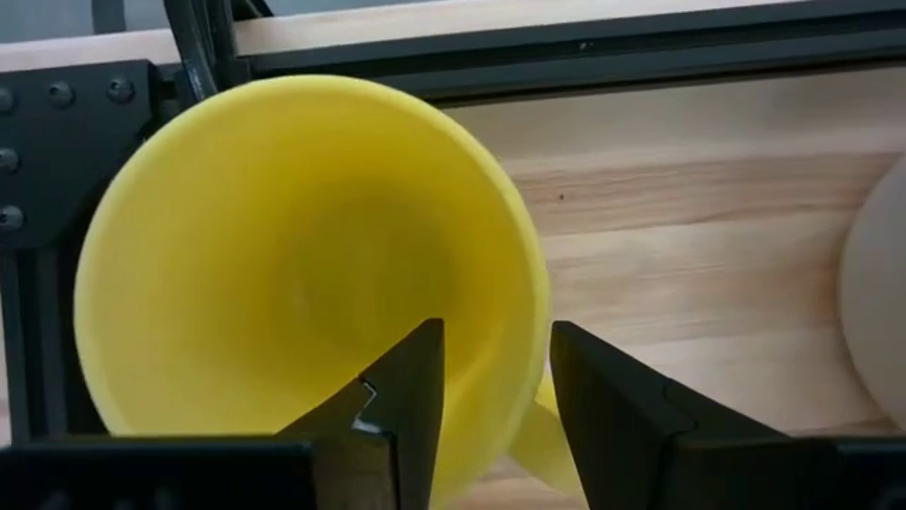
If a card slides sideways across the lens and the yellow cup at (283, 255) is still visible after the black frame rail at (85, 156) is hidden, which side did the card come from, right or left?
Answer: Left
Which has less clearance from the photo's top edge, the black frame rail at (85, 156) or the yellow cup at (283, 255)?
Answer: The black frame rail
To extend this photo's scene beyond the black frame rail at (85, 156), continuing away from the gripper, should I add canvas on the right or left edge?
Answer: Left
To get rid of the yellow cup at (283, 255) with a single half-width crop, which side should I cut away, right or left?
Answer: Left
